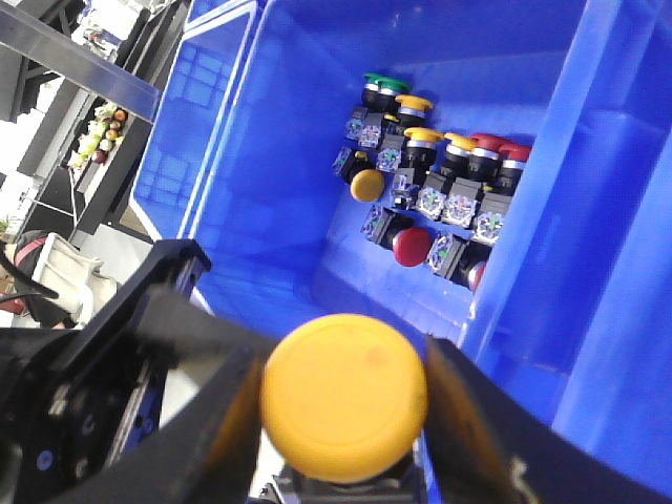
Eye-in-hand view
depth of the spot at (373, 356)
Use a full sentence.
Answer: From where the picture was taken, the spot at (373, 356) is about 10.2cm away.
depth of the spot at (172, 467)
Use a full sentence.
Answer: From where the picture was taken, the spot at (172, 467) is about 7.1cm away.
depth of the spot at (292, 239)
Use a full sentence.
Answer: From where the picture was taken, the spot at (292, 239) is about 61.2cm away.
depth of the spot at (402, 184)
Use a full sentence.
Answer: From where the picture was taken, the spot at (402, 184) is about 47.1cm away.
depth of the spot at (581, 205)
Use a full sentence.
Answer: From where the picture was taken, the spot at (581, 205) is about 19.5cm away.
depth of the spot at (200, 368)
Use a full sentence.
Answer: From where the picture was taken, the spot at (200, 368) is about 18.8cm away.
